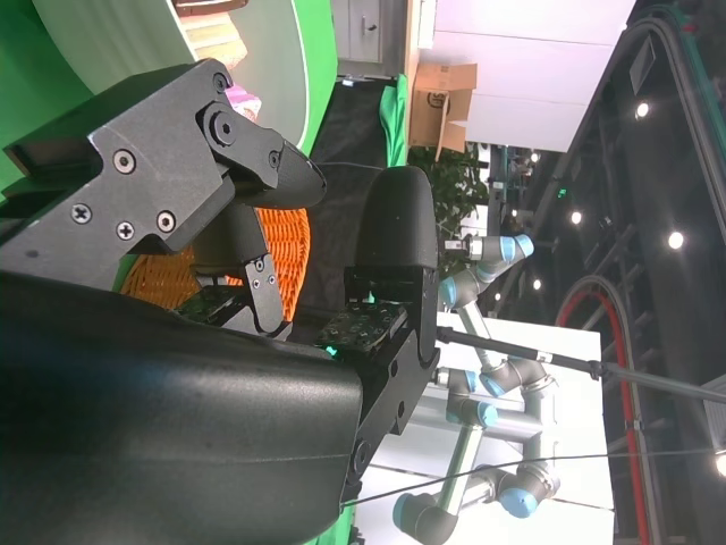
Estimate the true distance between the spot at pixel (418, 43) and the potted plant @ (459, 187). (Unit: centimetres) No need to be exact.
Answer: Roughly 282 centimetres.
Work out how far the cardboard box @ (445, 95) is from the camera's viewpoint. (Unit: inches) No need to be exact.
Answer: Roughly 97 inches.
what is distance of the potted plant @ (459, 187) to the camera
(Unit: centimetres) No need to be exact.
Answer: Roughly 508 centimetres.
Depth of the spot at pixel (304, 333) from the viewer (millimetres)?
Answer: Roughly 954 millimetres.
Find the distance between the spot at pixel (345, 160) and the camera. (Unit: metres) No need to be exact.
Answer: Roughly 1.21 metres.
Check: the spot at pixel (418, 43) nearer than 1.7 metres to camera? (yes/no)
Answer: No.
